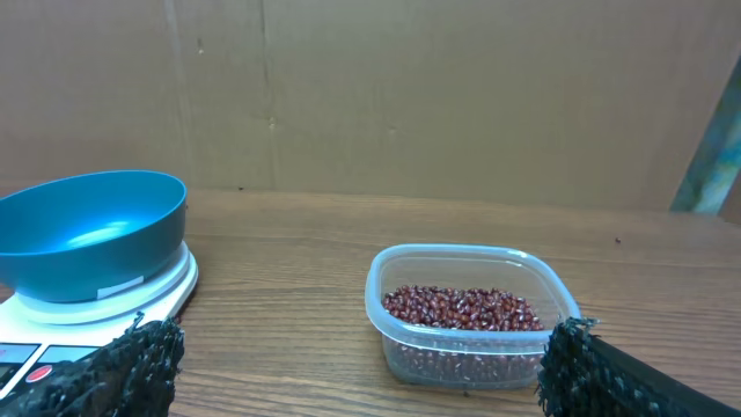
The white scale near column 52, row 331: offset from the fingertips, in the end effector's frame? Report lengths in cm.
left by 26.0, down by 15.0, forward by 16.3
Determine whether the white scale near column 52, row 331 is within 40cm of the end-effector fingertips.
yes
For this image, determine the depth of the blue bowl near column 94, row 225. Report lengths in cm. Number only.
40.3
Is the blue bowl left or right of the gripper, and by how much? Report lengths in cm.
left by 29.7
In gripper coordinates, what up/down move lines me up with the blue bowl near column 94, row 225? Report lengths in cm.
down by 11.5
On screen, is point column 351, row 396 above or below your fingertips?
below
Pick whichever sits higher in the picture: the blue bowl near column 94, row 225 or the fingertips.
the blue bowl near column 94, row 225
